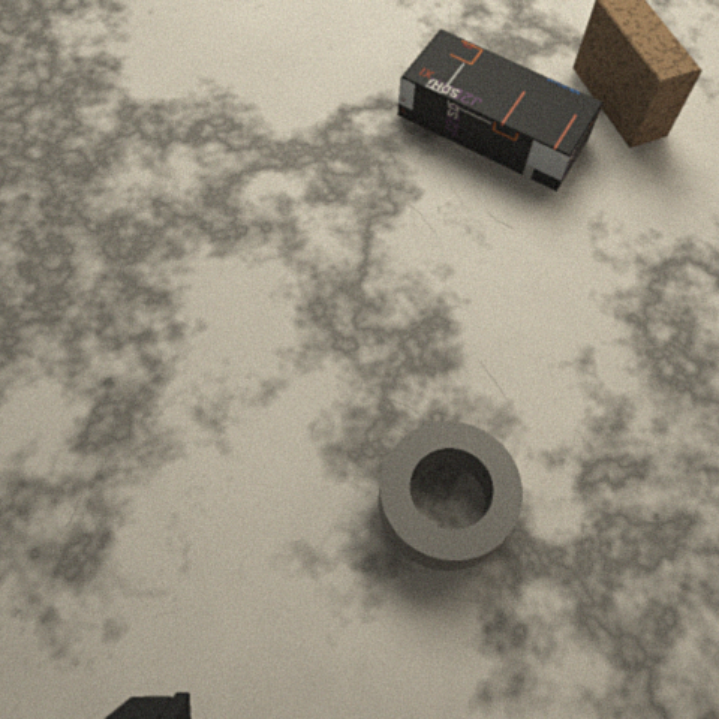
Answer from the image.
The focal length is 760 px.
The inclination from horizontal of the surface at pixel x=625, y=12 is 0°.
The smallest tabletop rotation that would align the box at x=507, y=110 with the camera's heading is 61°.
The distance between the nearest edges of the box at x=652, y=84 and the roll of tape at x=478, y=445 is 189 mm.
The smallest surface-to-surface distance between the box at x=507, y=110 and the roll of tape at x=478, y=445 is 143 mm.
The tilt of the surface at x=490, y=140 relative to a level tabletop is 90°.
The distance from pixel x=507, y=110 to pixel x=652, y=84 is 70 mm.
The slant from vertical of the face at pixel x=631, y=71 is 0°.
